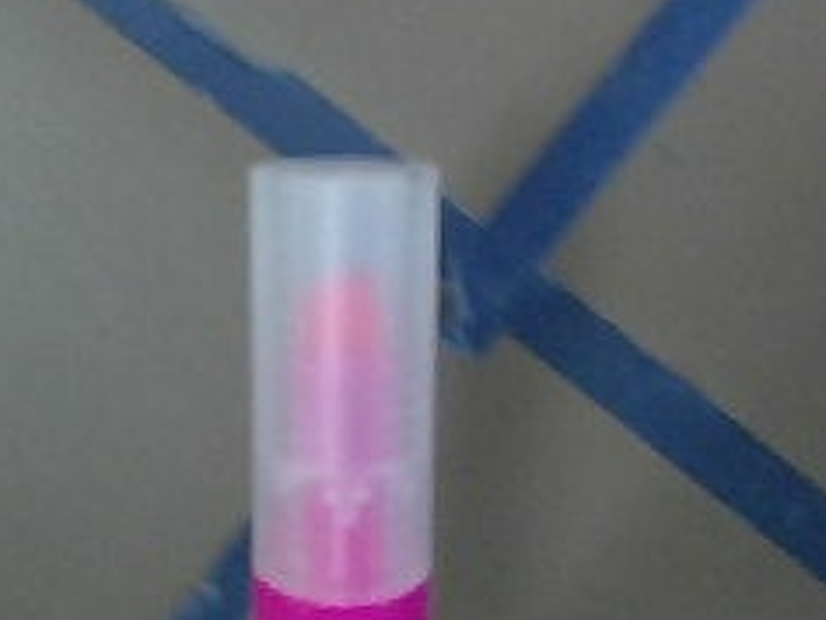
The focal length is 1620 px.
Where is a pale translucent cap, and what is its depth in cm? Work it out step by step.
Pixel: (337, 229)
Edge pixels: (343, 162), (343, 600)
Apparent span = 600 - 162 = 438 px
Physical span ≈ 3.8 cm
Distance from the camera = focal length · physical span / apparent span = 1620 · 3.8 / 438 = 14.1 cm
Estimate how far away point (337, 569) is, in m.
0.140
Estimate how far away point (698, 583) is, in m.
0.226
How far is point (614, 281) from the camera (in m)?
0.220
